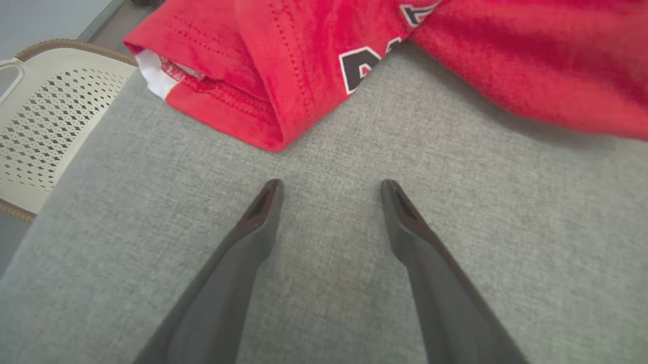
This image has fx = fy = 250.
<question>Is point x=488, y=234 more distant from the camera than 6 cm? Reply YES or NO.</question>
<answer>YES.</answer>
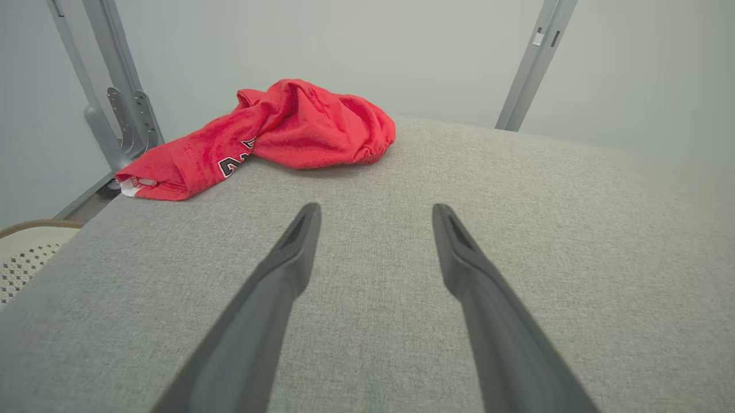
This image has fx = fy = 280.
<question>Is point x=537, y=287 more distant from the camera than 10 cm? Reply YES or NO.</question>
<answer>YES.</answer>
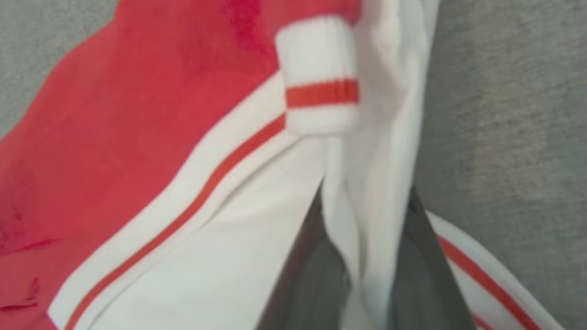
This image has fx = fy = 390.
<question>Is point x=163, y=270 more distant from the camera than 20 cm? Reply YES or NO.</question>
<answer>NO.</answer>
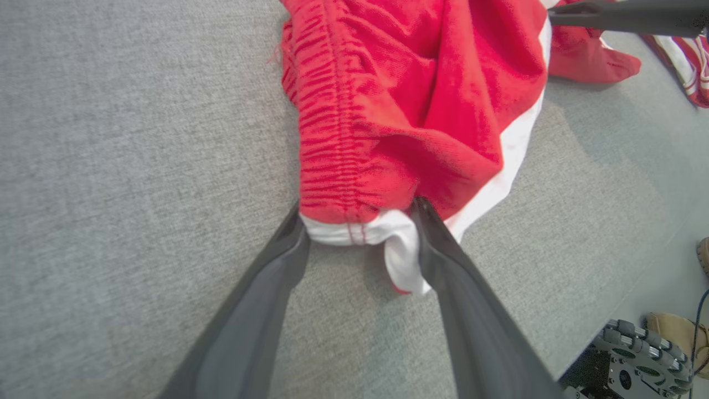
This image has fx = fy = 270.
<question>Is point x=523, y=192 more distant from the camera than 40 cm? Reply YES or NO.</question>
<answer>NO.</answer>
